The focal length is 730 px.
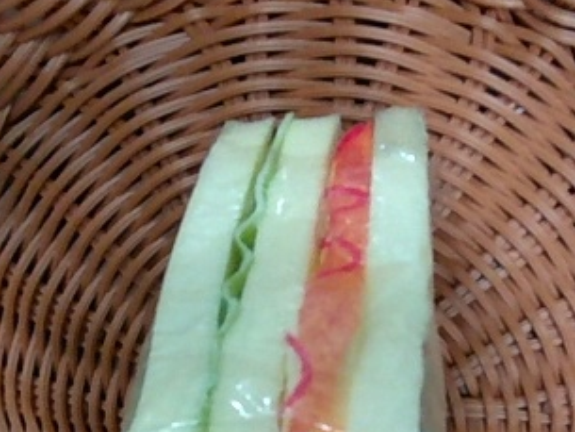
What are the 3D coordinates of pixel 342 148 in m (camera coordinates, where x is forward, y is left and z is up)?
(0.157, -0.012, 0.014)

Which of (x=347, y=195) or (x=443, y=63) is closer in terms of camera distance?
(x=347, y=195)

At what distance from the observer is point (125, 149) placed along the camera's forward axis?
19.2cm

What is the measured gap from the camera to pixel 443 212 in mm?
182

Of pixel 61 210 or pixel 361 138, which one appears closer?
pixel 361 138

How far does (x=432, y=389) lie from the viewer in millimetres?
125

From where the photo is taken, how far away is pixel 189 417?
4.75 inches

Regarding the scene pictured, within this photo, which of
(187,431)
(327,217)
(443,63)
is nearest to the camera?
(187,431)

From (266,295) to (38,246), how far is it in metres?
0.09

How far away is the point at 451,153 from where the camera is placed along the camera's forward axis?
7.10 inches

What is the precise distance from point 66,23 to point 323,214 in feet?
0.27

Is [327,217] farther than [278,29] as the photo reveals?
No

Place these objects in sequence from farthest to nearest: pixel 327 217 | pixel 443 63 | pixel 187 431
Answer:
pixel 443 63 → pixel 327 217 → pixel 187 431

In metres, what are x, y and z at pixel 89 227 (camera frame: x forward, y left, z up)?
(0.195, 0.052, -0.003)

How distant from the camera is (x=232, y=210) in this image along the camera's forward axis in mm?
150

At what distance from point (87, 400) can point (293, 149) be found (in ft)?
0.32

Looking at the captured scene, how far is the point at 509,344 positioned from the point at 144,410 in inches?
3.94

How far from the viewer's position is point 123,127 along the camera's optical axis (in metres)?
0.19

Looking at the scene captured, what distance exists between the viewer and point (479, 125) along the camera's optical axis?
0.589 feet

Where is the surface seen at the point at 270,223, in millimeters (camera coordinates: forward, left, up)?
(144, 3, -2)

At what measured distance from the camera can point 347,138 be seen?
159 millimetres

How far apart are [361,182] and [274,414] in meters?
0.05

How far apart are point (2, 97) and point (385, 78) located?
0.10 metres
